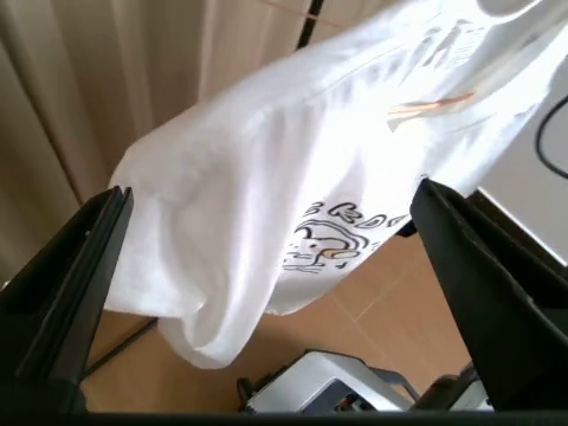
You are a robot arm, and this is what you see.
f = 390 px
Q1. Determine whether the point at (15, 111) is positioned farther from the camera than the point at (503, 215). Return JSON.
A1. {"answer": false}

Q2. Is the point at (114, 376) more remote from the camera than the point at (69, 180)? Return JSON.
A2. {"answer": true}

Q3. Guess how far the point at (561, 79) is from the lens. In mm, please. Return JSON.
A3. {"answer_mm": 1366}

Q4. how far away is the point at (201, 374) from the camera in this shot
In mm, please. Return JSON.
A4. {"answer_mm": 1191}

